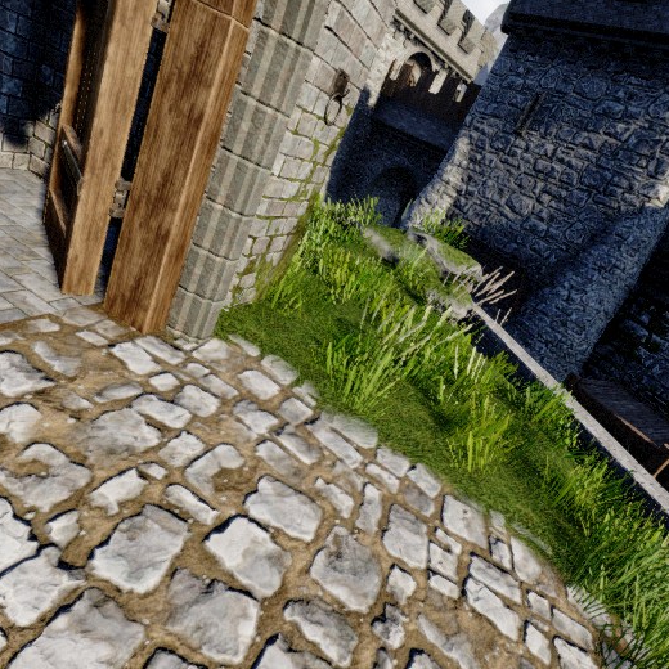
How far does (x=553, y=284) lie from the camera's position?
52.0 ft

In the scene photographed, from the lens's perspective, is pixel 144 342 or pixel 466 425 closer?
pixel 144 342

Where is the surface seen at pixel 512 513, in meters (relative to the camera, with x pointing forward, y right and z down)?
(3.23, 1.43, 1.42)

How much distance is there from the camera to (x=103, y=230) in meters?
3.04

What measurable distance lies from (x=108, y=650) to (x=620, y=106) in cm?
1979

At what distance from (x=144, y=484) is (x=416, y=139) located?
27.0m

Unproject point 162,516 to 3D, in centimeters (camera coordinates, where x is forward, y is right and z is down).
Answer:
(211, -83, 88)

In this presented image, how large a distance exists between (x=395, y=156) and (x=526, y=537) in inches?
1086

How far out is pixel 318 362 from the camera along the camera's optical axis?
393 cm

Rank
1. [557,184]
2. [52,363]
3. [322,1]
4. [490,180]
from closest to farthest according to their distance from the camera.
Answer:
[322,1] < [52,363] < [557,184] < [490,180]

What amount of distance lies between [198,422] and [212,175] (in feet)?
5.40

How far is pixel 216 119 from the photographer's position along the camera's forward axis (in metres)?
2.63

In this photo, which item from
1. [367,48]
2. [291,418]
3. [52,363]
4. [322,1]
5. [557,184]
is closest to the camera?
[322,1]

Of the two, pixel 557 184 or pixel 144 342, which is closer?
pixel 144 342

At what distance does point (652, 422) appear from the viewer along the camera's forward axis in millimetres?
12143

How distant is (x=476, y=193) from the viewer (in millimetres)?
18826

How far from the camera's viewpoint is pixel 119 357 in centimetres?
293

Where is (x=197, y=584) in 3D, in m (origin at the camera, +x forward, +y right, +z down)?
(1.92, -0.60, 1.10)

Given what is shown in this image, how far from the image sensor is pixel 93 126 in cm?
264

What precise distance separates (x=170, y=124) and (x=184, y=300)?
1.22 meters

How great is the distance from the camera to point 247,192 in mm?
2855

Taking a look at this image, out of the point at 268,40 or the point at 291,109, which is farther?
the point at 291,109

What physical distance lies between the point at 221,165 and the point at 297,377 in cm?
175
